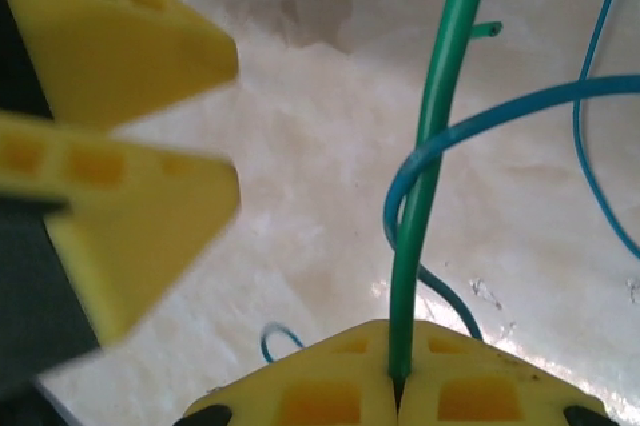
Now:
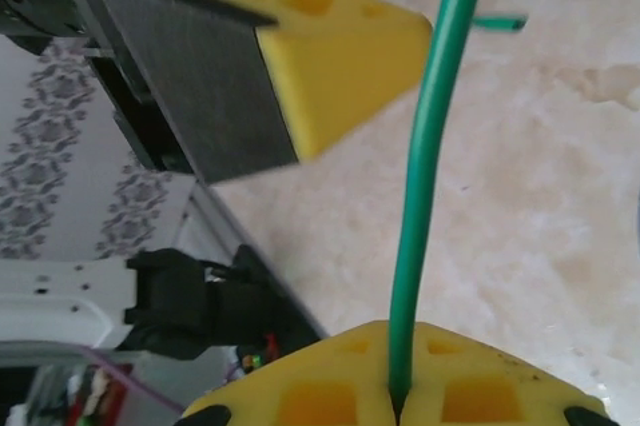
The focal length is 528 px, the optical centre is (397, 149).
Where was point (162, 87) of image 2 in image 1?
moved
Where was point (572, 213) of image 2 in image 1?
[299, 208]
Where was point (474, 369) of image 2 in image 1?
on the gripper
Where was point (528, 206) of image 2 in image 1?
[248, 205]
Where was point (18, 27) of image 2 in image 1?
moved
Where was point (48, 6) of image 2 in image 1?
out of view
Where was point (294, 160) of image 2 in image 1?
moved
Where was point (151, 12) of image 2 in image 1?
moved
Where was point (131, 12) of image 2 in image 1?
moved
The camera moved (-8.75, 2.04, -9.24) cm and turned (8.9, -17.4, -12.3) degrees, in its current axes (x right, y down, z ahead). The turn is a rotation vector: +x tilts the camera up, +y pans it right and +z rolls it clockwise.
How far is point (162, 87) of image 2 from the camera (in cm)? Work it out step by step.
In image 1: it moved, so can't triangulate
Depth: about 11.4 cm
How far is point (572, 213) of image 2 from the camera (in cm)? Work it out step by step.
In image 1: (299, 208)
Lens distortion: small
With the camera's turn undone = (299, 208) rotated by (-8.9, 17.4, 12.3) degrees = (440, 286)
Parallax in x = 440 - 572 = -132 px
Pixels from centre = 440 - 397 = 43 px
Depth = (focal length * move right - pixels from centre * move ahead) / parallax = (528 * (-8.75) - 43 * (-9.24)) / (-132) = (-4620 - (-397.32)) / (-132) = -4222.68 / (-132) = 32.0 cm
